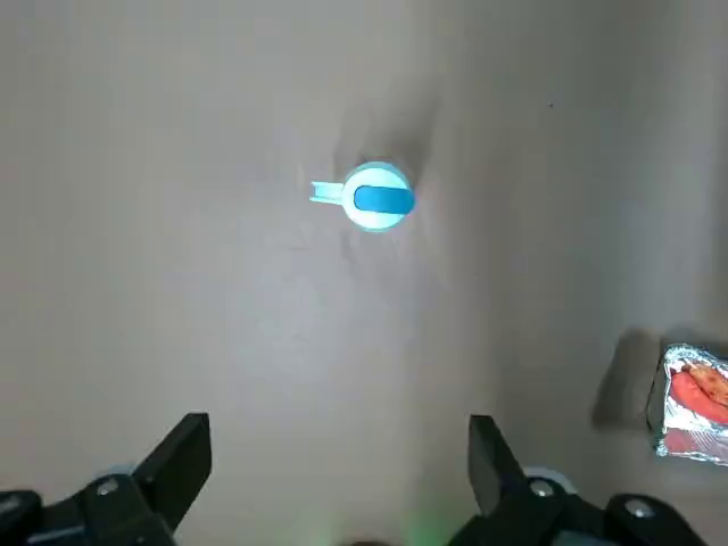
does the camera sit more than 50 inches from the spot at pixel (282, 108)
Return a boolean. false
Estimate the camera's range to the spot at pixel (33, 206). roughly 23.5 inches
Please tell me the depth of the spot at pixel (196, 396) as seen from the camera. roughly 25.6 inches
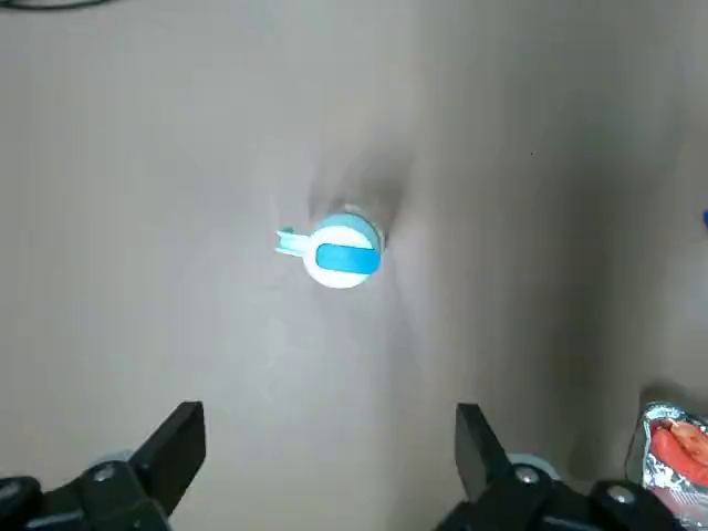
does the camera sit more than 18 inches from the spot at pixel (512, 366)
Return a boolean. true
Estimate the camera's range to the spot at pixel (246, 329). roughly 22.9 inches
Please tell me the depth of the spot at pixel (108, 418) as seen from the camera. roughly 24.2 inches
